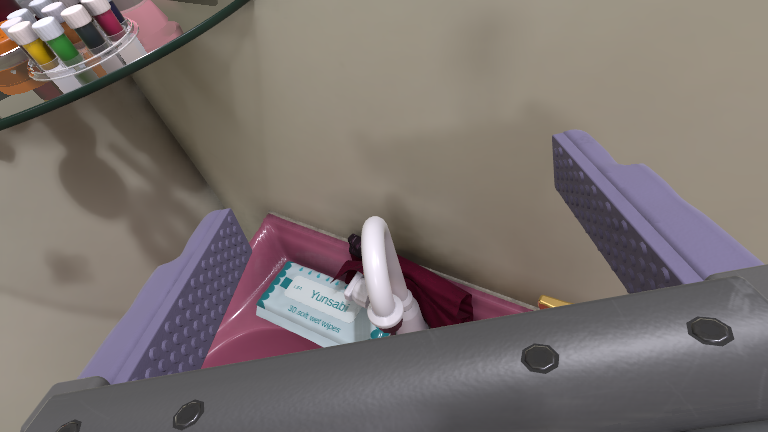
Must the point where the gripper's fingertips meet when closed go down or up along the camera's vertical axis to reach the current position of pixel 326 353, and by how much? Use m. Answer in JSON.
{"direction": "down", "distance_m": 0.028}

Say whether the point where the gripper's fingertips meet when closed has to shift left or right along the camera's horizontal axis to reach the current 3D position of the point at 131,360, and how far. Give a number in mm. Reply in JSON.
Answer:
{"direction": "left", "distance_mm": 59}

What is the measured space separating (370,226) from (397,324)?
0.074 metres

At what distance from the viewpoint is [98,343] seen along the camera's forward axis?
21.51 inches

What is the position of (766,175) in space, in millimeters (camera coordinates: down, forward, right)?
(-20, 217, 191)

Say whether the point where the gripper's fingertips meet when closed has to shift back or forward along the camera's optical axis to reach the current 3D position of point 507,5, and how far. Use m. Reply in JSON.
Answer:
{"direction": "forward", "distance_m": 0.068}

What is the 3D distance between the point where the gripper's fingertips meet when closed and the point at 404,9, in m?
0.150

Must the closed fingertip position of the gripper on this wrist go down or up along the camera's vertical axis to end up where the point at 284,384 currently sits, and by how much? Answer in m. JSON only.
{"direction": "down", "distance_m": 0.031}

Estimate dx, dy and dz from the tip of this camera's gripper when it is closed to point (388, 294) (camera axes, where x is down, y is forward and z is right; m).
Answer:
(0.060, 0.143, 0.001)

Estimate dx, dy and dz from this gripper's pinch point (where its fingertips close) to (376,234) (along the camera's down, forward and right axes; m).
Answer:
(0.019, 0.150, -0.007)

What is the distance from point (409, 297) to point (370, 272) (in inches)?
5.44

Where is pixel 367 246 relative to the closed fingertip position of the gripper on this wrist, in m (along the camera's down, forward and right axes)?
(0.027, 0.145, -0.013)

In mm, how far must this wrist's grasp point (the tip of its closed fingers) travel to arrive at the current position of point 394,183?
235

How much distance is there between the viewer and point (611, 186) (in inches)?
4.24

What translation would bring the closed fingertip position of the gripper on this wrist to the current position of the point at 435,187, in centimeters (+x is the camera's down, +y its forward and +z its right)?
(-1.7, 20.8, 4.0)

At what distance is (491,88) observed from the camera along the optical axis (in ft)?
0.858

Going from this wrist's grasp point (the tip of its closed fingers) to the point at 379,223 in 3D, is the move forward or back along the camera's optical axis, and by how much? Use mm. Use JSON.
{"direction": "forward", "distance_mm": 162}

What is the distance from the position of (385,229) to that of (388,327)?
73 millimetres

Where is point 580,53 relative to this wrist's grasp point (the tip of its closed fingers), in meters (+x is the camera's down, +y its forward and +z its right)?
(-0.075, 0.067, 0.097)

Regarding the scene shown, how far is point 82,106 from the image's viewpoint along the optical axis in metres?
0.460
